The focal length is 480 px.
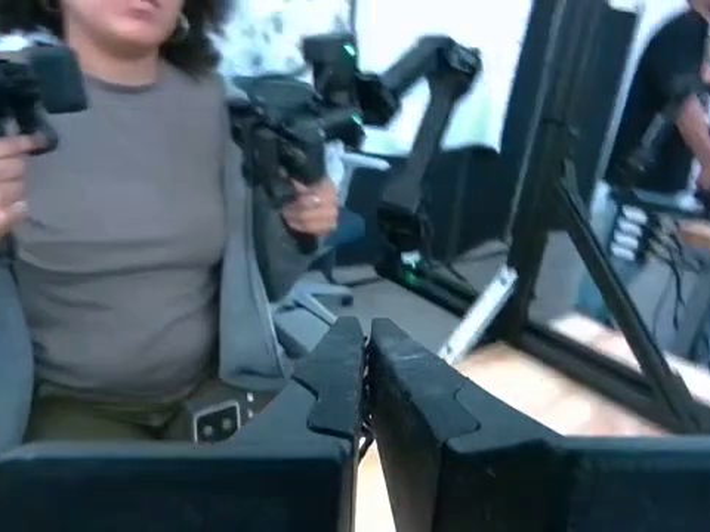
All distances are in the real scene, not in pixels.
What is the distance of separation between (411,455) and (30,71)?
1.194ft

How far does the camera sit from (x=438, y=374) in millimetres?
78

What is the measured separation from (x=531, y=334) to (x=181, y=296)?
47.8 cm

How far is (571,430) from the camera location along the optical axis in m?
0.537

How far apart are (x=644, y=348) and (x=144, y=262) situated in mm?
562

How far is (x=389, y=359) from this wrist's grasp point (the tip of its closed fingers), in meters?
0.025

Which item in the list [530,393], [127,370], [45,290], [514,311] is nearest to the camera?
[45,290]

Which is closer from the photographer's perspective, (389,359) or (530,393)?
(389,359)

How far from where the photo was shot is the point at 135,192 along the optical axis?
20.56 inches

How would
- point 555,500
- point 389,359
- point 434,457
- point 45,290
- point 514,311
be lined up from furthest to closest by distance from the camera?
point 514,311 → point 45,290 → point 389,359 → point 434,457 → point 555,500

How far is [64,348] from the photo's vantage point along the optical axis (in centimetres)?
52.4

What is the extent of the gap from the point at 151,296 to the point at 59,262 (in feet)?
0.352

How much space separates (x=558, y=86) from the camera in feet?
1.866

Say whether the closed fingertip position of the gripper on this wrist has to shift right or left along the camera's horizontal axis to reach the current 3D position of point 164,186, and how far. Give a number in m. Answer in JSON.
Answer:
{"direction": "left", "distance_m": 0.224}

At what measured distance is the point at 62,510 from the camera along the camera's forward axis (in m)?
0.035

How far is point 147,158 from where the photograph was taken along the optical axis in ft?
1.729

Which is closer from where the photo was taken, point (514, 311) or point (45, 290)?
point (45, 290)

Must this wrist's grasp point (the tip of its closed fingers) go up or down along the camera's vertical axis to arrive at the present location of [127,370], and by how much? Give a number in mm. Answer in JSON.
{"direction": "down", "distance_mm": 107}

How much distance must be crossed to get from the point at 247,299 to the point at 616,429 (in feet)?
1.486

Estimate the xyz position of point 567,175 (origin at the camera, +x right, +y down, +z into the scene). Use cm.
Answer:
(24.9, -10.7, 58.0)

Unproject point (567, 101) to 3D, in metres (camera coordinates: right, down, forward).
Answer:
(0.247, -0.193, 0.573)

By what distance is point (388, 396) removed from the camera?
85mm

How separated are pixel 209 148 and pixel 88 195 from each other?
0.151 metres

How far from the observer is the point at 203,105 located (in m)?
0.564

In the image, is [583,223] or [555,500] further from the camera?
[583,223]

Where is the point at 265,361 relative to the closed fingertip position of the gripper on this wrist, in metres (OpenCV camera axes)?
(-0.120, 0.105, 0.508)

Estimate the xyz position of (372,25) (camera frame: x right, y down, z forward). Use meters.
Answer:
(0.068, -0.981, 1.957)
